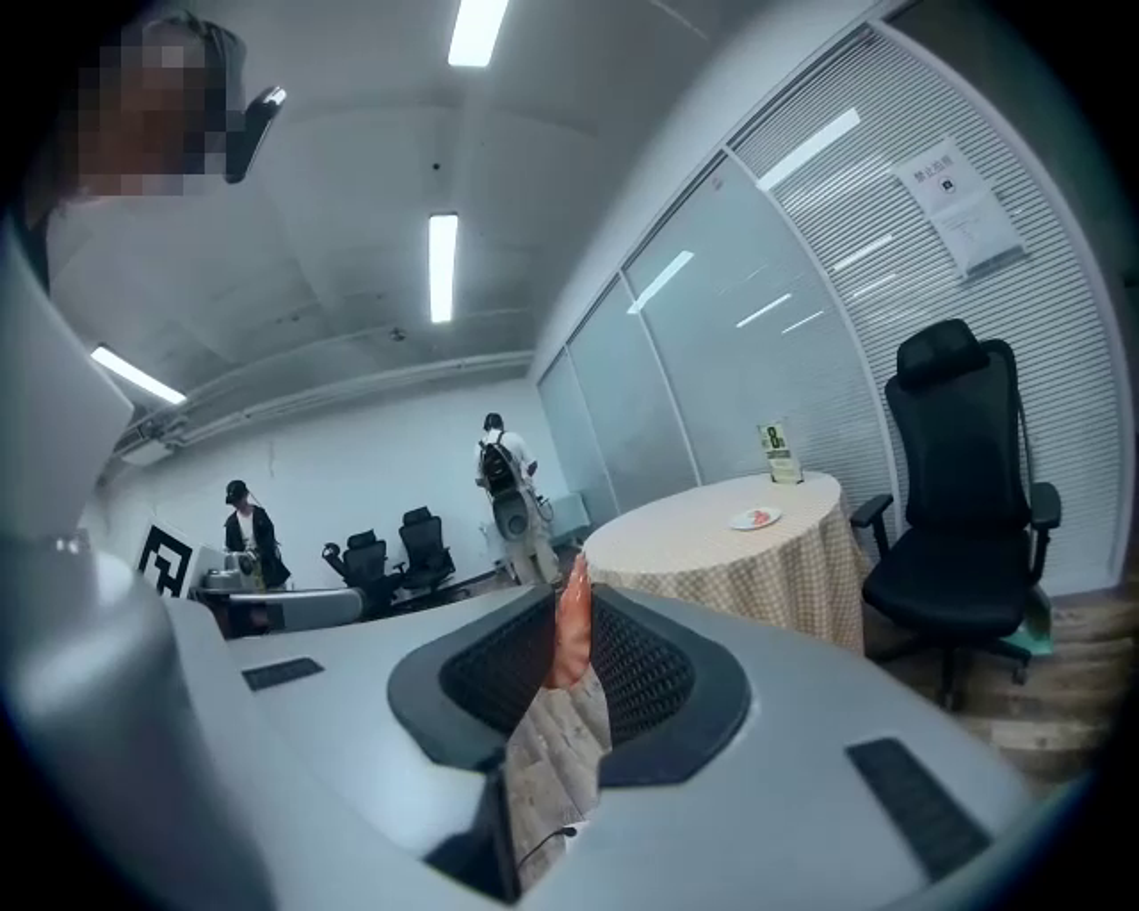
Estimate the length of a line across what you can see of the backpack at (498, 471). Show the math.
Real size ≈ 41.5 cm
Edge pixels: (490, 444), (505, 491)
Apparent size = √((505 − 490)² + (491 − 444)²) = 49 px
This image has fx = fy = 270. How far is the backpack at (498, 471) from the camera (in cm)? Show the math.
Distance = focal length × real size / apparent size = 270 × 41.5 / 49 = 228.7 cm
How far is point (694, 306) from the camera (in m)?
1.370
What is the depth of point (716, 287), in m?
1.215
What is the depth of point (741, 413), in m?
1.313
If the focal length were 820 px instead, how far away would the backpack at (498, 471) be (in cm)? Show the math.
Distance = focal length × real size / apparent size = 820 × 41.5 / 49 = 694.5 cm
